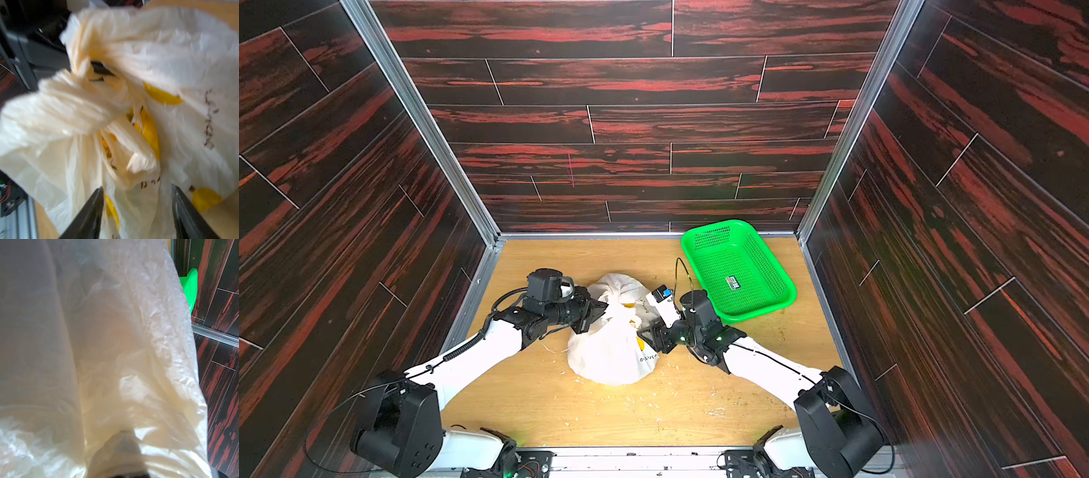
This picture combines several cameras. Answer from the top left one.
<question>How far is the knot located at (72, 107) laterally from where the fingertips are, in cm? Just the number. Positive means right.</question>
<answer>-3.2</answer>
